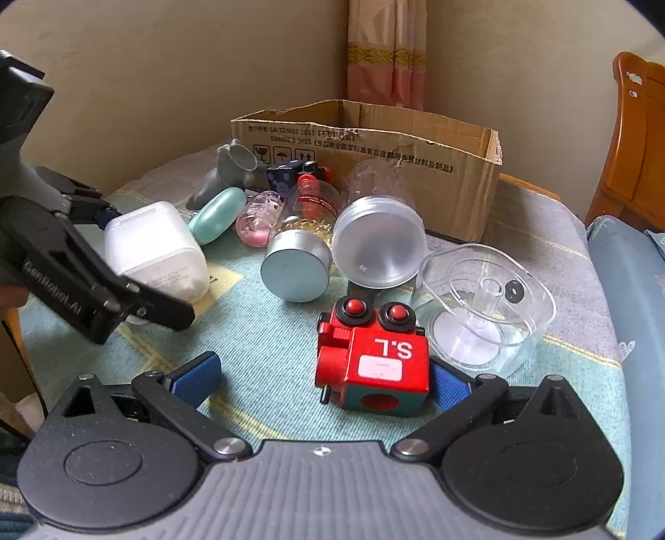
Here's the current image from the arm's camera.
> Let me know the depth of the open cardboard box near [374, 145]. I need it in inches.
~8.9 in
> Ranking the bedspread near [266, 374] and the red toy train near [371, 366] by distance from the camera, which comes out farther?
The bedspread
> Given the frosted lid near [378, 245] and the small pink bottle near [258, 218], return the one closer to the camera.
The frosted lid
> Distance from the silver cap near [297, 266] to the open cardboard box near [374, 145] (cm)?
~12.7 cm
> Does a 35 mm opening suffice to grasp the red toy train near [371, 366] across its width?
No
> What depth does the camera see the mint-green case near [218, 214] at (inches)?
~8.6 in
